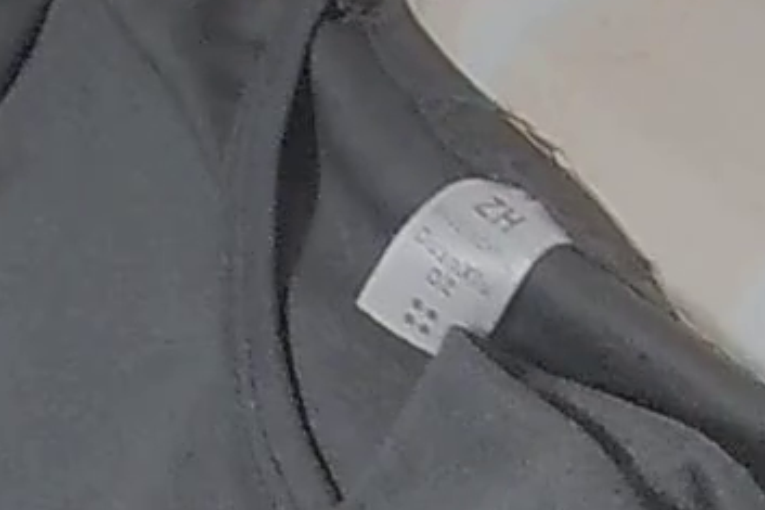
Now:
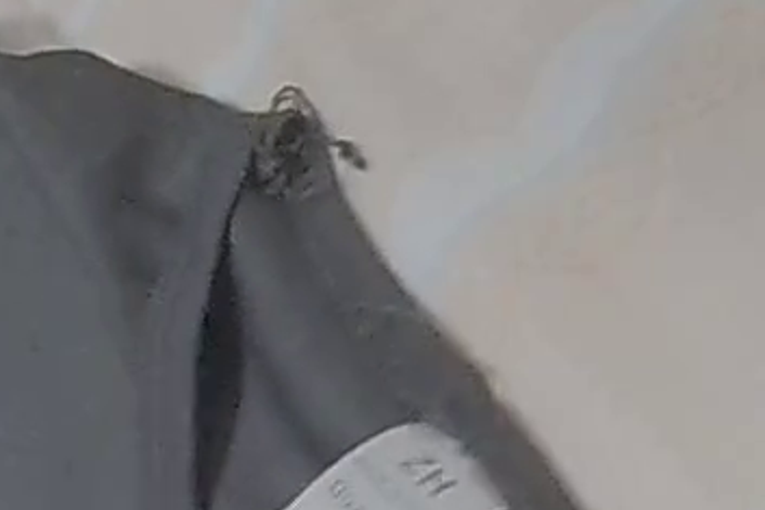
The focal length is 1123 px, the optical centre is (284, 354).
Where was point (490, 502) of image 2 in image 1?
[557, 234]
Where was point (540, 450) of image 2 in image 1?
[598, 203]
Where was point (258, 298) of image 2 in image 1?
[336, 104]
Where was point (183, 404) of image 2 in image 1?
[264, 199]
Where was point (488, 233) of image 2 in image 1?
[547, 37]
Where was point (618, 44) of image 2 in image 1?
out of view
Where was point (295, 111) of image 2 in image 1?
out of view
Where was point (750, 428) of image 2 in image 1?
out of view
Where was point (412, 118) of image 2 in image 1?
out of view
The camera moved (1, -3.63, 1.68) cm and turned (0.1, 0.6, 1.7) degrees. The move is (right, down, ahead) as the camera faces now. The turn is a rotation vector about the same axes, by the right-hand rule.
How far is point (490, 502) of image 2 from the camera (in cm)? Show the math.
In image 1: (557, 234)
Lens distortion: small
Without the rotation = (557, 234) rotated by (-0.1, -0.6, -1.7) degrees = (541, 228)
Shift in y = 228 - 502 = -274 px
Pixels from centre = 228 - 354 = -126 px
Depth = (focal length * move down - pixels from centre * move ahead) / shift = (1123 * (-3.63) - (-126) * 1.68) / (-274) = (-4076.49 - (-211.68)) / (-274) = -3864.81 / (-274) = 14.1 cm
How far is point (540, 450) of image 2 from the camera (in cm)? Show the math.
In image 1: (598, 203)
Lens distortion: small
Without the rotation = (598, 203) rotated by (-0.1, -0.6, -1.7) degrees = (581, 196)
Shift in y = 196 - 450 = -254 px
Pixels from centre = 196 - 354 = -158 px
Depth = (focal length * move down - pixels from centre * move ahead) / shift = (1123 * (-3.63) - (-158) * 1.68) / (-254) = (-4076.49 - (-265.44)) / (-254) = -3811.05 / (-254) = 15.0 cm
